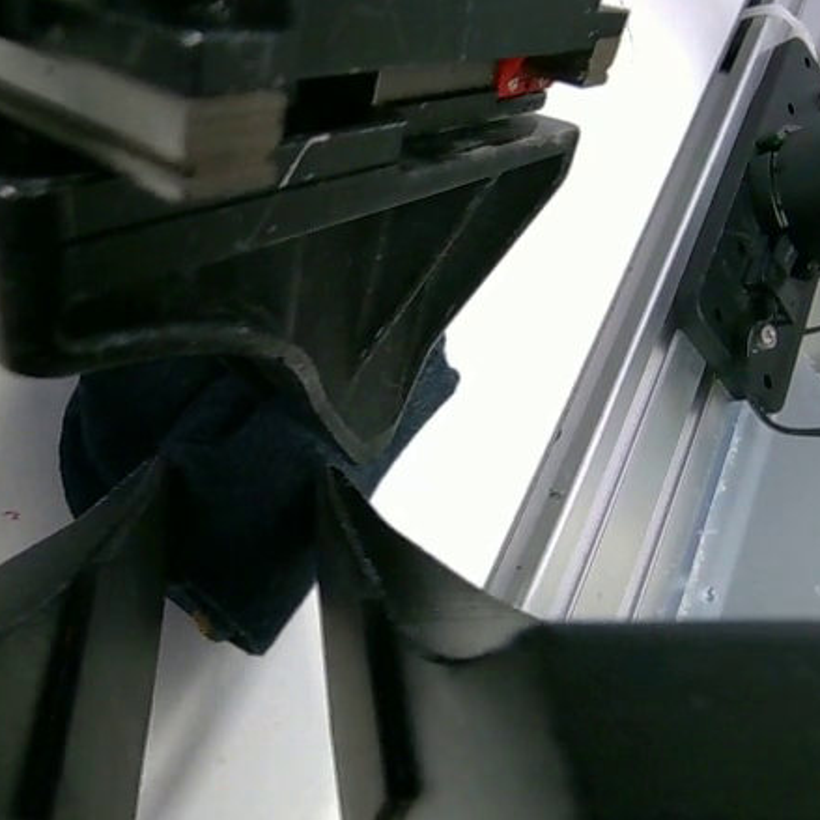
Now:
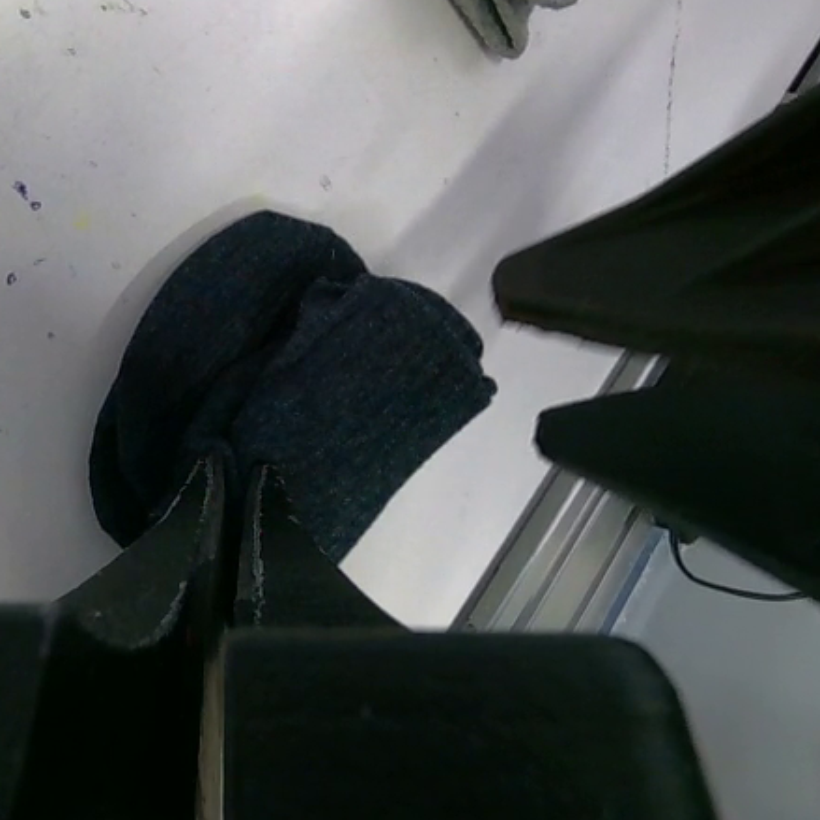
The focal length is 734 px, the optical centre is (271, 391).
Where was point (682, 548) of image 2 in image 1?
[772, 415]
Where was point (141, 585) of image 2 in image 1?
on the gripper
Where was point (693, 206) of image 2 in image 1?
moved
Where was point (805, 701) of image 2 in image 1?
out of view
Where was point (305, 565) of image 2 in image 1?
on the gripper
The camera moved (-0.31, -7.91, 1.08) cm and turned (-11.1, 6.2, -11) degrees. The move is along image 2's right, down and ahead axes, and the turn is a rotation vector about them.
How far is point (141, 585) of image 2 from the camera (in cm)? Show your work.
Same point in image 1: it moves with the camera, so can't triangulate
Depth by eye: about 8.5 cm
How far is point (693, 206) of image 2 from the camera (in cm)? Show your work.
Same point in image 1: it moved, so can't triangulate
Depth by eye: about 12.7 cm
